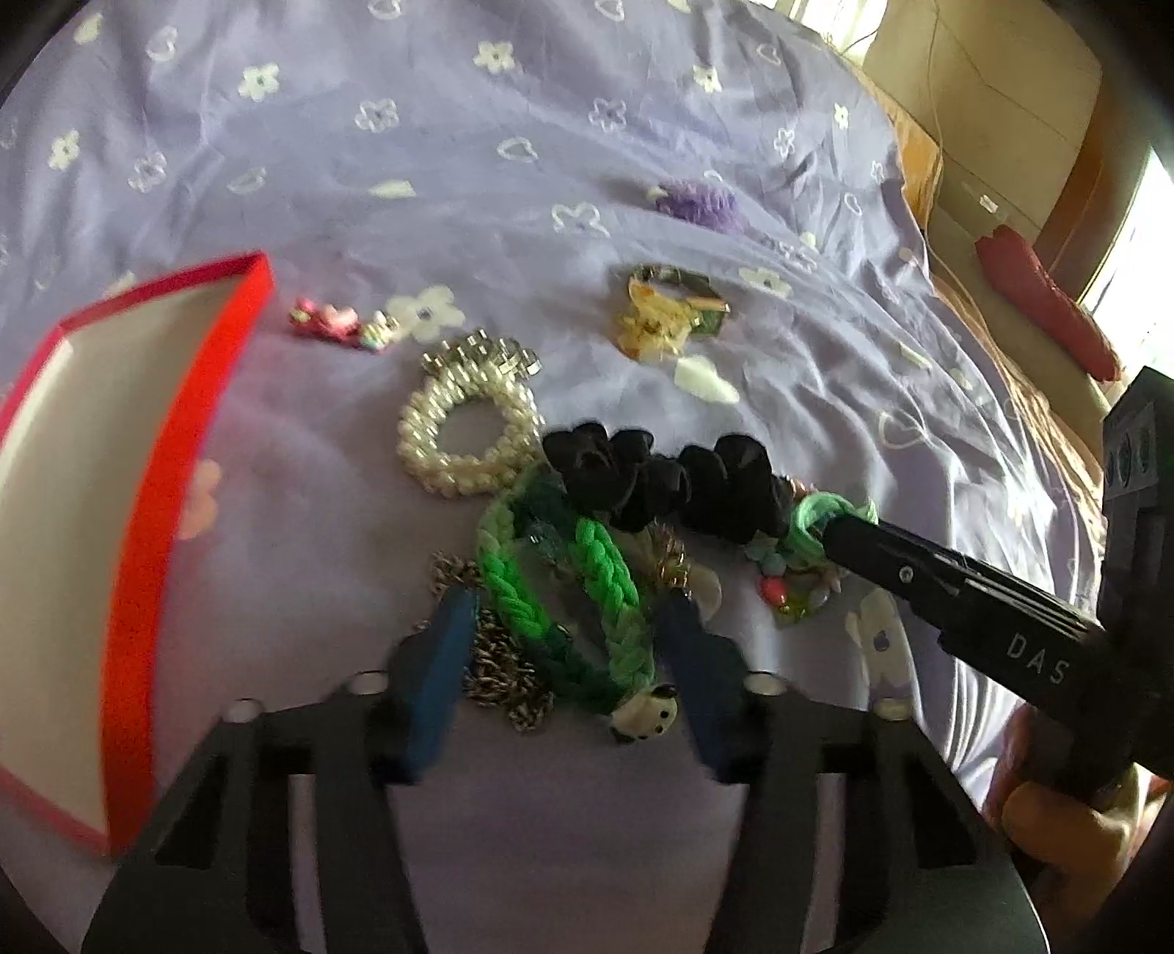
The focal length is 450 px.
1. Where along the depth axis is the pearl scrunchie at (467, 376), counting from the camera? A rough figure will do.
0.18 m
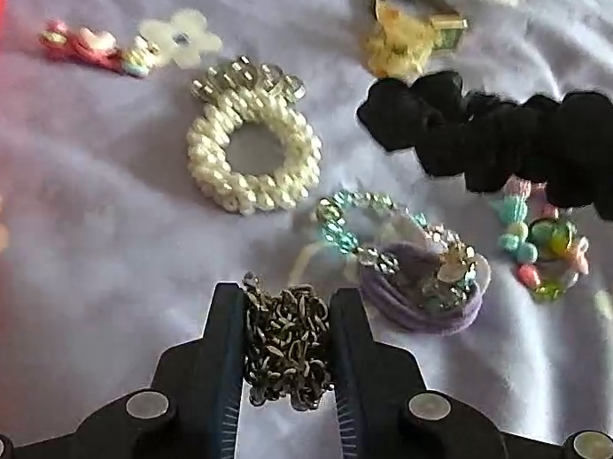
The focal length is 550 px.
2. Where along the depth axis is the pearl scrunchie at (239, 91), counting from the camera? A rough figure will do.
0.25 m
